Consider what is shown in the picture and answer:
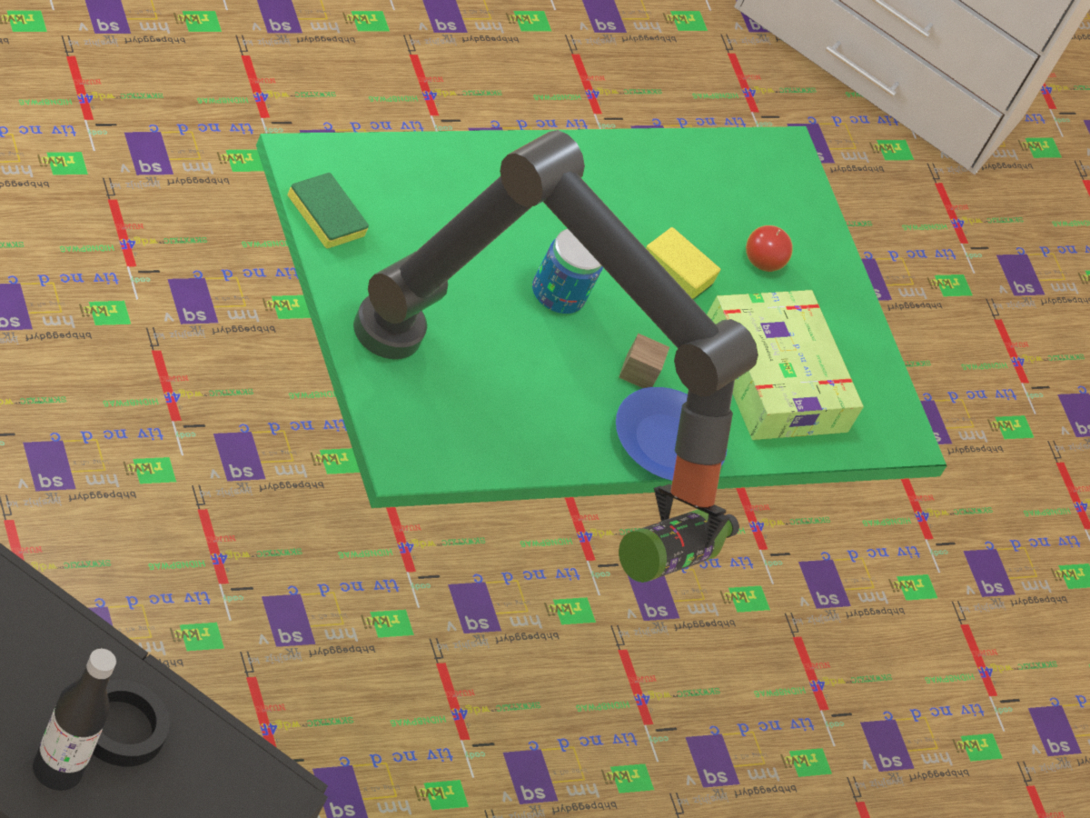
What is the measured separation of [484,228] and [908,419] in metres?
0.82

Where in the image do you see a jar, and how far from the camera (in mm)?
(566, 274), 5549 mm

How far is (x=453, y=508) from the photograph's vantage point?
646.7 cm

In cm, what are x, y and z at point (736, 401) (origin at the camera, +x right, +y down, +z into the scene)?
(26.9, -1.1, 561.8)

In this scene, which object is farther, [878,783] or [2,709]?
[878,783]

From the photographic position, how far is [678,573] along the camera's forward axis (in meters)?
6.53

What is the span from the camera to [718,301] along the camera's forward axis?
5644mm

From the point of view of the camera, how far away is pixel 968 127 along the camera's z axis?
7278 millimetres

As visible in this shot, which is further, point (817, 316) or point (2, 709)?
point (817, 316)

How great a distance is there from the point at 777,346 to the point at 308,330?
1.21 metres

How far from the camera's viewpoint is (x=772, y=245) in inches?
226.36

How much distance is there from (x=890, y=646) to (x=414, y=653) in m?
0.84

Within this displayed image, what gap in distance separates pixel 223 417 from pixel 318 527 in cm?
24.7

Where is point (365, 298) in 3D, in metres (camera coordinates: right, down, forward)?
(-0.246, -0.151, 5.472)

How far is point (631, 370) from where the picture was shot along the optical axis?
18.237ft

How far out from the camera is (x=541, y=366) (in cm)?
554.3

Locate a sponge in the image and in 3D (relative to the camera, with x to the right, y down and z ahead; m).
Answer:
(328, 210), at (-0.302, -0.277, 5.561)

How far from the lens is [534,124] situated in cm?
706.5

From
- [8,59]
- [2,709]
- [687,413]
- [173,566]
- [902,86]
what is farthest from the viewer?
[902,86]
